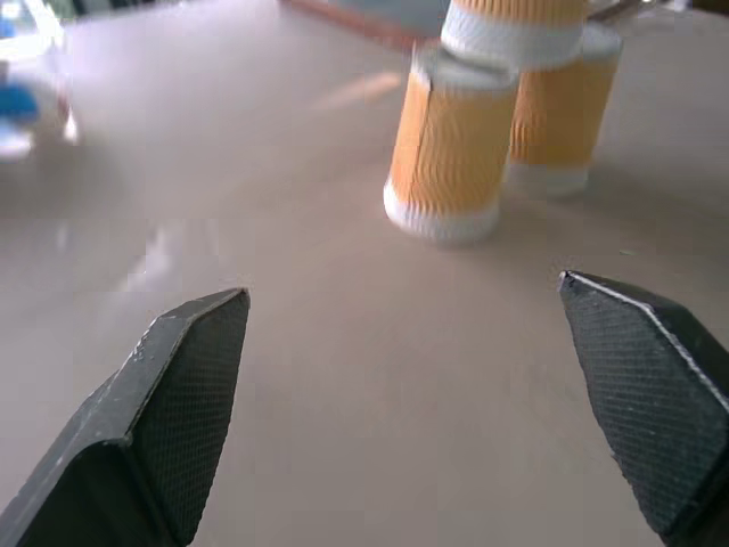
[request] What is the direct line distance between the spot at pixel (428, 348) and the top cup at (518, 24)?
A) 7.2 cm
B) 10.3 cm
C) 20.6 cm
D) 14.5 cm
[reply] D
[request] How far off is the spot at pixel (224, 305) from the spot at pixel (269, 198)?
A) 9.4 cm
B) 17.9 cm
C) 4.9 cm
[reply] B
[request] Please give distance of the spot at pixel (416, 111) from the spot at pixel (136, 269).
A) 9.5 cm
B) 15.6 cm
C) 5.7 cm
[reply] B
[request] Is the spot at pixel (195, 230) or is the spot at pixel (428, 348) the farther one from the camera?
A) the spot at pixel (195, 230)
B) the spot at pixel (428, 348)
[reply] A
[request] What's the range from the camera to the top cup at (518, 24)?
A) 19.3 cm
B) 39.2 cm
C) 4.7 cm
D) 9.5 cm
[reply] A
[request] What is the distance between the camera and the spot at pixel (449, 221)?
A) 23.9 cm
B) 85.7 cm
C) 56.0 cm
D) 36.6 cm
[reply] A
